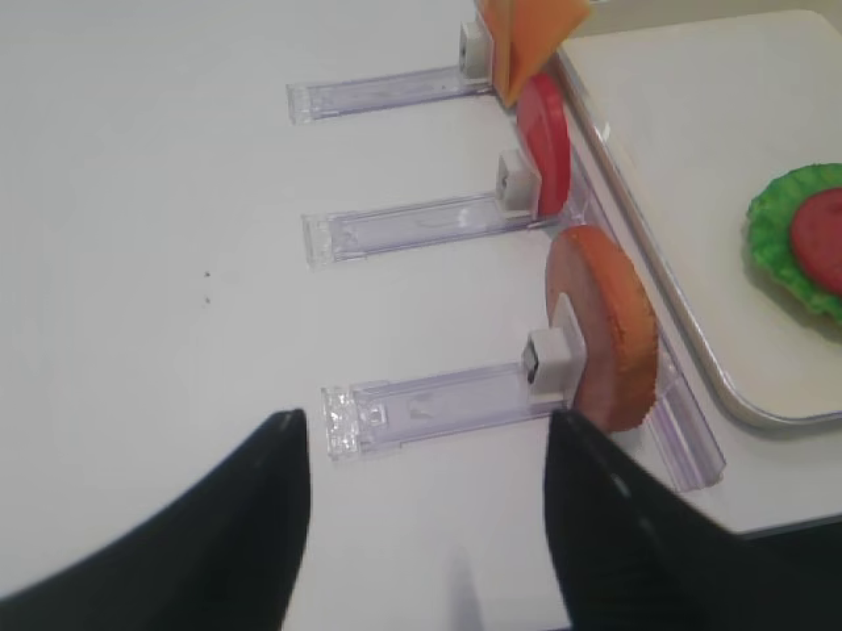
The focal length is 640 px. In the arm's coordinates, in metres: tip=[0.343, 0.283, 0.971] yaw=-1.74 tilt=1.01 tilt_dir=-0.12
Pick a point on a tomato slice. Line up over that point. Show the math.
Tomato slice: at (817, 224)
Spot straight below the gripper: (460, 622)
Error right in the image ~ 0.211 m
Error up in the image ~ 0.194 m
Image right, in the arm's axes = (cos(yaw), sin(yaw)) = (cos(-1.74), sin(-1.74)) = (-0.168, -0.986)
Image up, in the arm's axes = (-sin(yaw), cos(yaw)) = (0.986, -0.168)
Move = error right * image right + error up * image up = 0.211 * (-0.168, -0.986) + 0.194 * (0.986, -0.168) = (0.156, -0.241) m
Goal = tip + move = (0.343, 0.283) + (0.156, -0.241) = (0.499, 0.042) m
Length of the move = sqrt(0.156**2 + (-0.241)**2) = 0.287 m
Lined up before the move (within 0.02 m)? 0.287 >= 0.02, so no
